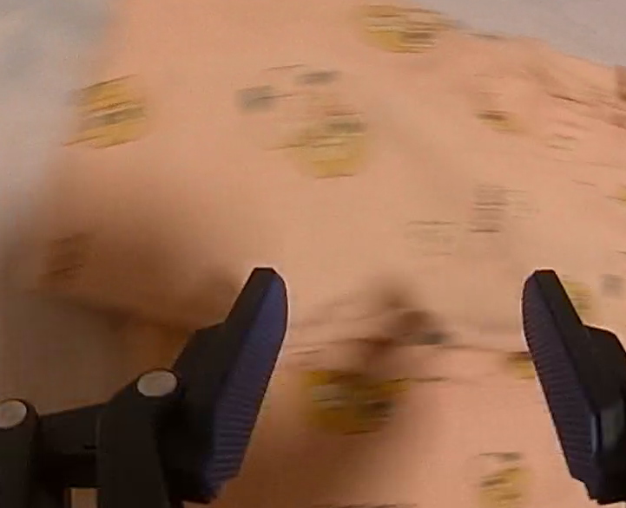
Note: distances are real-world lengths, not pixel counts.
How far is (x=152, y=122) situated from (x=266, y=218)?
4.4 centimetres

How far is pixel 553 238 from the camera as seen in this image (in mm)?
185

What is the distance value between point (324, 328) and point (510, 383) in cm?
6.4

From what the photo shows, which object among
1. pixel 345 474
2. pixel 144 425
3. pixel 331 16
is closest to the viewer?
pixel 144 425

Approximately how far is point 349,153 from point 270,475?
0.334ft

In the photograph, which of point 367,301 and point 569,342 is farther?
point 367,301

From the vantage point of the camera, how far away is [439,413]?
152mm

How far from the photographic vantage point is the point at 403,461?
0.14 meters

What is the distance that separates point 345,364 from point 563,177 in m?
0.12

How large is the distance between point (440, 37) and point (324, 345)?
13.3cm

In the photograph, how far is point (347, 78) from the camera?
7.05 inches

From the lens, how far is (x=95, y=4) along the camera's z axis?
6.18 inches

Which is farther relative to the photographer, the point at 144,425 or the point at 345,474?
the point at 345,474

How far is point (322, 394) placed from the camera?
145 millimetres

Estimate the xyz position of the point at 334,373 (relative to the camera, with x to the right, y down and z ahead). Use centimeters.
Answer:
(0.5, 3.4, 14.8)

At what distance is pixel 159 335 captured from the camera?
0.14 m

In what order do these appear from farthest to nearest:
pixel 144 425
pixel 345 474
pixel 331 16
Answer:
1. pixel 331 16
2. pixel 345 474
3. pixel 144 425

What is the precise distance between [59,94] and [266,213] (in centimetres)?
7.4

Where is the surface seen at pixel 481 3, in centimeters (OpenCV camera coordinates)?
(7.6, -11.5, 21.8)

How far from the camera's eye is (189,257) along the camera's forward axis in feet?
0.48

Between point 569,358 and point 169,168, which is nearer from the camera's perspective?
point 569,358

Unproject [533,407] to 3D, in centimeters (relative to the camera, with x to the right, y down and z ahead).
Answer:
(6.9, 5.3, 16.1)

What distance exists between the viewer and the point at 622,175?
20.9 cm
